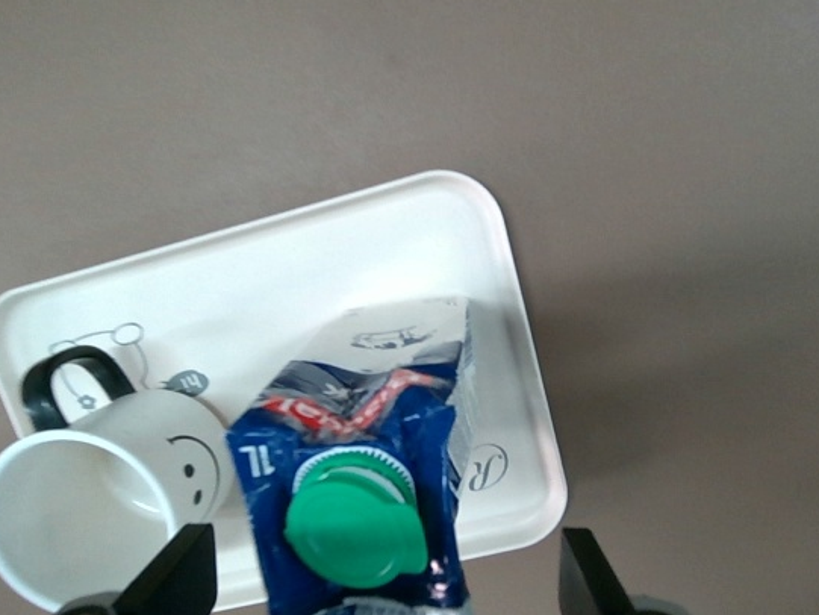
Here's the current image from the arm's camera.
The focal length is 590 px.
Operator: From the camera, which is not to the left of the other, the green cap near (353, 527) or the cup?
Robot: the green cap
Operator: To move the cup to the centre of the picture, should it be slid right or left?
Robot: right
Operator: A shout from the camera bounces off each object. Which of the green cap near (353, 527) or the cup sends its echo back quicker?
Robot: the green cap
